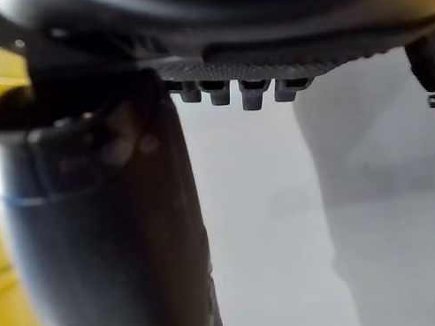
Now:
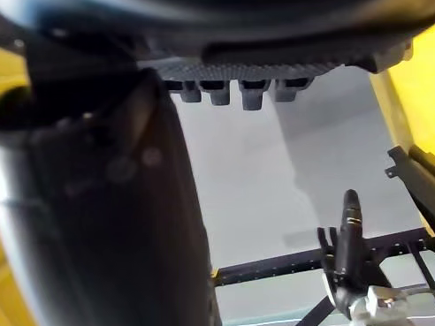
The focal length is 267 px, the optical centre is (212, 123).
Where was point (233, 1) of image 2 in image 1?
on the gripper
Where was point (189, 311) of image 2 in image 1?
on the gripper
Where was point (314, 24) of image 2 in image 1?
on the gripper
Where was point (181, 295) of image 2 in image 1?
on the gripper
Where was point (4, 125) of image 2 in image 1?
on the gripper
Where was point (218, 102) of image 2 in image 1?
on the gripper
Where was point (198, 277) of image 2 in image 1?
on the gripper
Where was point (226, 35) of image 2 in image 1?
on the gripper
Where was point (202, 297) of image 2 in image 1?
on the gripper
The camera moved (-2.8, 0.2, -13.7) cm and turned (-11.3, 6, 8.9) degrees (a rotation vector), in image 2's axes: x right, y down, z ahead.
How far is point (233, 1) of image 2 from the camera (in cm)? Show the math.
In image 1: it moves with the camera, so can't triangulate
Depth ≈ 5.4 cm
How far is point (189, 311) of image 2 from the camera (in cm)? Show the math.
In image 1: it moves with the camera, so can't triangulate
Depth ≈ 6.8 cm
